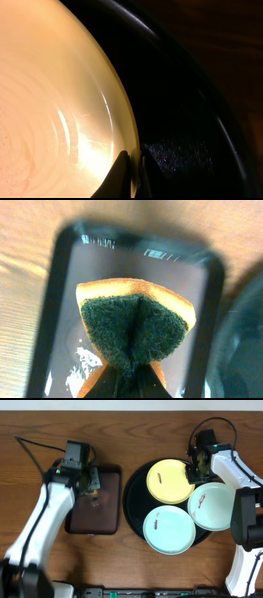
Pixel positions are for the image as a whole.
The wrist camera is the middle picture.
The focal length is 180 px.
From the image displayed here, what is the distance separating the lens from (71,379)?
8.58 inches

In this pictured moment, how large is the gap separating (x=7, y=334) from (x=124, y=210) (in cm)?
21.2

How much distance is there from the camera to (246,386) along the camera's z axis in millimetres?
236

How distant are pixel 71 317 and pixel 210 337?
16.7 cm

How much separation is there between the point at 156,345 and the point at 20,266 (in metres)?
0.209

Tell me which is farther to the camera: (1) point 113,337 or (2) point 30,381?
(2) point 30,381

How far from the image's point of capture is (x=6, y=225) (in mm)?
214

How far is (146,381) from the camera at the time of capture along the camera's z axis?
0.064 m

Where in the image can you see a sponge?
[136,324]

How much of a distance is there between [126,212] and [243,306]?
0.193m

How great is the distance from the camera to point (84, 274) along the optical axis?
21.9cm

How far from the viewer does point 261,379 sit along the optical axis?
23.8cm

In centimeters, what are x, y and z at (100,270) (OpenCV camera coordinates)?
(-3.8, -3.6, 22.1)

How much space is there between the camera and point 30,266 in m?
0.216

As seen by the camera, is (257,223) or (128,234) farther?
(257,223)

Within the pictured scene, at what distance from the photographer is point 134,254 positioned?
8.82 inches

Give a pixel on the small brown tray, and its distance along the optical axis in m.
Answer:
[62,310], 0.216 m

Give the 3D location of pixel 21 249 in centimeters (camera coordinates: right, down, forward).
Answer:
(-13.6, -6.0, 21.5)

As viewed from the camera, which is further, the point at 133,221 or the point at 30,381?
the point at 133,221
